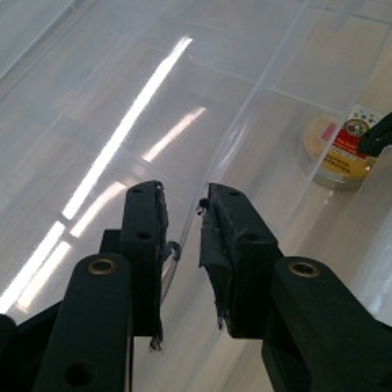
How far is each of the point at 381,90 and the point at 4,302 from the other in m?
0.37

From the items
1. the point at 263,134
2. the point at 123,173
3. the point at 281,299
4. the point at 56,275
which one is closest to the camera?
the point at 281,299

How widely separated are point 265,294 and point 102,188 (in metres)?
0.23

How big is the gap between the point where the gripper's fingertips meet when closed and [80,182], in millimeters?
198

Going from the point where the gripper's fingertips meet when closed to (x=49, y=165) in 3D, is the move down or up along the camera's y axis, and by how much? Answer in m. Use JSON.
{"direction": "up", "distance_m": 0.034}

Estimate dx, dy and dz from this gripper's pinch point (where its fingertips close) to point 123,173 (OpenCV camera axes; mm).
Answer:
(-57, -26, 177)

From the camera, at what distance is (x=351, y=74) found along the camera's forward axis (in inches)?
13.44

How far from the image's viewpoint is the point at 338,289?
7.0cm

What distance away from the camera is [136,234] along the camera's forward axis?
8.1 centimetres

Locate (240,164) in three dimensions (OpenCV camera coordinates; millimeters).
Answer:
(38, -28, 319)

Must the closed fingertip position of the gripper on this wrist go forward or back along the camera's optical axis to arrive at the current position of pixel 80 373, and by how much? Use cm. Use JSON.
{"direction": "back", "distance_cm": 6.5}

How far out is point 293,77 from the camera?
13.60 inches

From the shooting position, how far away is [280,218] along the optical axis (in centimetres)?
29.8

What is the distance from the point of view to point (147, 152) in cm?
29.7

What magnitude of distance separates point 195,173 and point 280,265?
21.8 centimetres

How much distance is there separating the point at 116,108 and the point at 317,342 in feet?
0.93

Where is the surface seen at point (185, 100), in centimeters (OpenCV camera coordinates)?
(-1.0, -8.4, 31.3)

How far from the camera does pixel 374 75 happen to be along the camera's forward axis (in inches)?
14.07

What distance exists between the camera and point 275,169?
317 mm

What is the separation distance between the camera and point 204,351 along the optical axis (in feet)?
0.83

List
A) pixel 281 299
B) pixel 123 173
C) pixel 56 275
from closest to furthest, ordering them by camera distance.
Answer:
pixel 281 299
pixel 56 275
pixel 123 173

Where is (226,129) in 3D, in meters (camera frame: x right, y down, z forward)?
(0.025, -0.057, 0.313)

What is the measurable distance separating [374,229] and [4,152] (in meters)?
0.31

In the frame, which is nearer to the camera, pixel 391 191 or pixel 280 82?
pixel 391 191

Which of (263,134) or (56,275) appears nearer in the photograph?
(56,275)

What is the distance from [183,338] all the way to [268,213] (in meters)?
0.12
